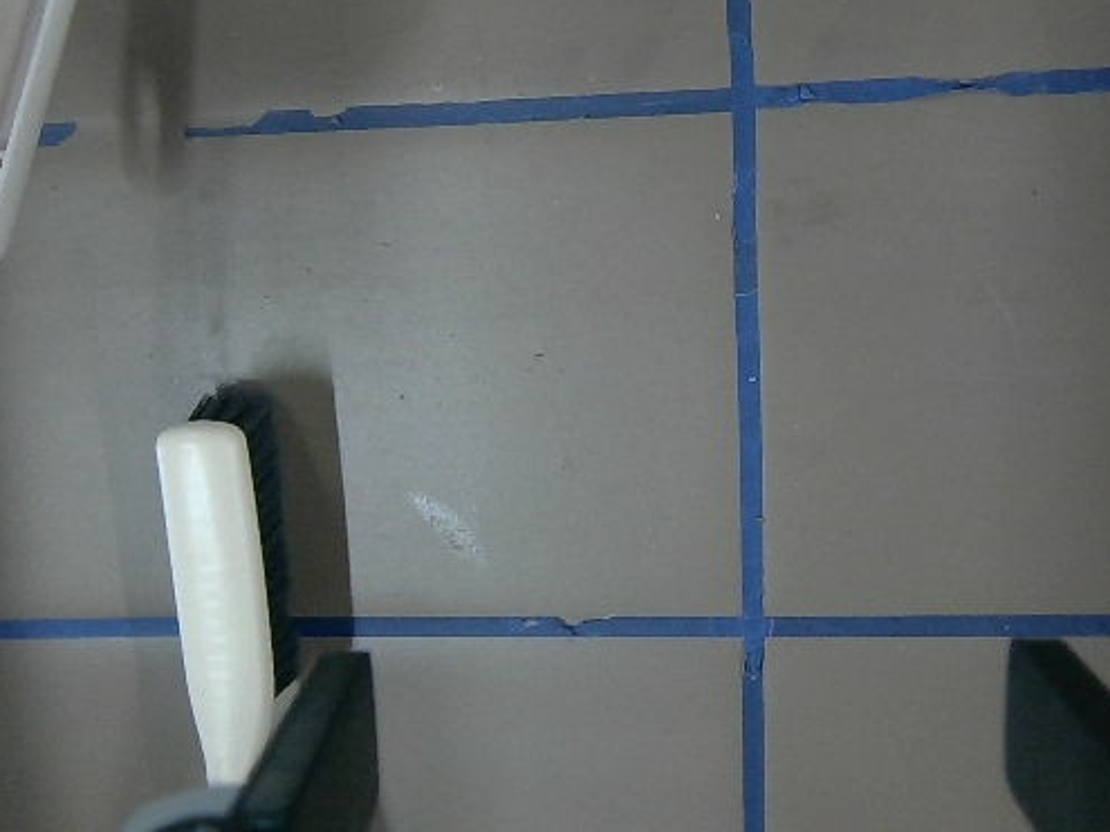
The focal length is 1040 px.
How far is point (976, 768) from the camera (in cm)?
48.2
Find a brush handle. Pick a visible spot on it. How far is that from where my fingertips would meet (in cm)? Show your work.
Where the fingertips would meet: pixel (682, 669), depth ≈ 16.0 cm
Brush handle: pixel (205, 472), depth ≈ 43.7 cm
Ahead = object depth − fingertip depth = 43.7 − 16.0 = 27.7 cm
Right of the fingertips ≈ -18.0 cm
Down from the fingertips ≈ 1.7 cm
Straight-line distance = √(ahead² + right² + down²) = √(27.7² + (-18.0)² + 1.7²) = 33.1 cm
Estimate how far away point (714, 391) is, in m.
0.47
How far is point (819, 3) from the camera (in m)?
0.44
